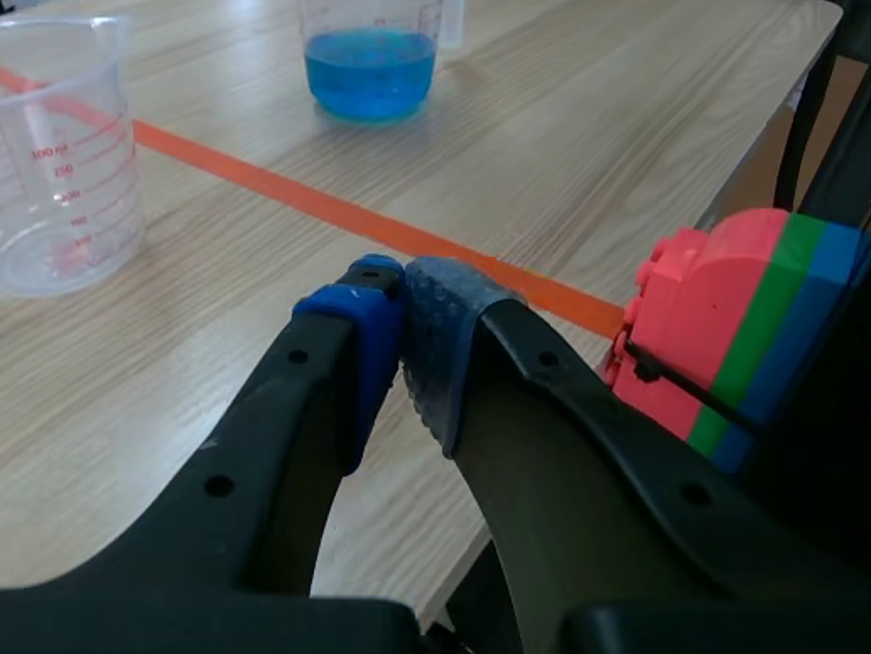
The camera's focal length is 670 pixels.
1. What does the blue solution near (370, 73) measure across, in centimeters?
7 cm
